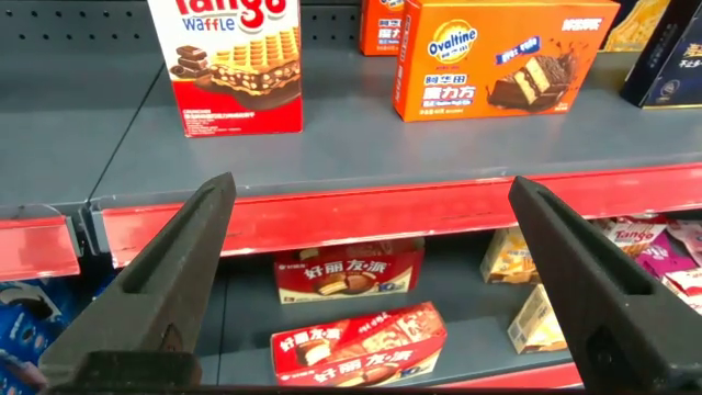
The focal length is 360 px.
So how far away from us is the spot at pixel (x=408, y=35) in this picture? Approx. 29.2 cm.
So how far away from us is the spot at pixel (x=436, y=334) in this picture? Approx. 49.5 cm.
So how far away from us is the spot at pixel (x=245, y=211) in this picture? Approx. 24.5 cm.
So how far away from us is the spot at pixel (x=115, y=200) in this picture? Approx. 23.7 cm.
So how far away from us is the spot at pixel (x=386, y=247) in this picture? Approx. 61.0 cm.
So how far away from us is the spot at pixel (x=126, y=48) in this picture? Approx. 46.8 cm.
